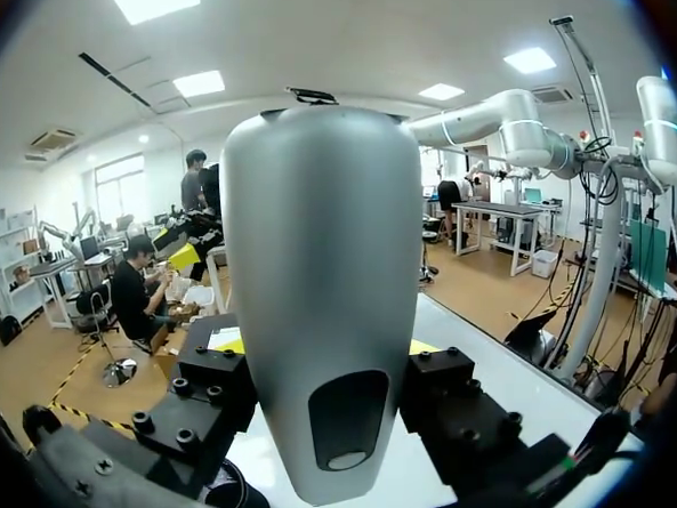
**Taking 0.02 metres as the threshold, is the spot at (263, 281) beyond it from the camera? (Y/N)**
Y

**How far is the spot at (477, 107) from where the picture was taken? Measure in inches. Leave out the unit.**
17.2

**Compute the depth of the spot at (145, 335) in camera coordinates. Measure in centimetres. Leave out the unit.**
124.2

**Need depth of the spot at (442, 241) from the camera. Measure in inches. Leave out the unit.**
159.7

